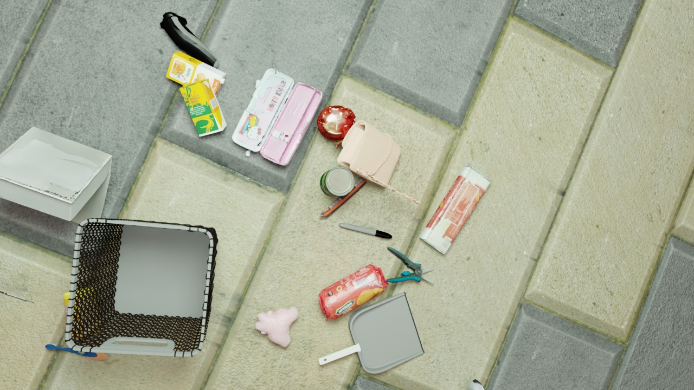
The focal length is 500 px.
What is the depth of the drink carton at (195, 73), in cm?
114.4
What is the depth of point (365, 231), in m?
1.219
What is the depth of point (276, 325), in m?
1.151
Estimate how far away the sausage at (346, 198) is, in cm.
122.0
